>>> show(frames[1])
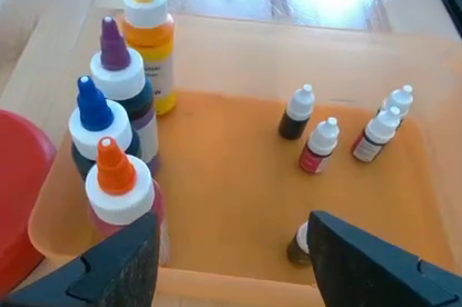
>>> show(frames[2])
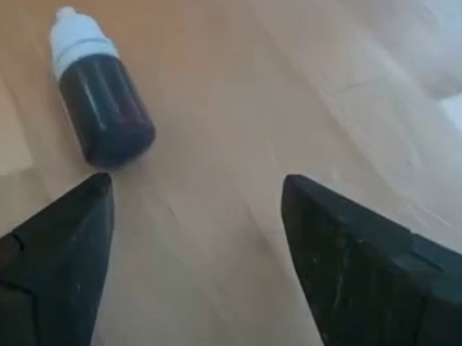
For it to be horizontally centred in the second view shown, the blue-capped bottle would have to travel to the right.
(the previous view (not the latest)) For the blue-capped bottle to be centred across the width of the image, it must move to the right.
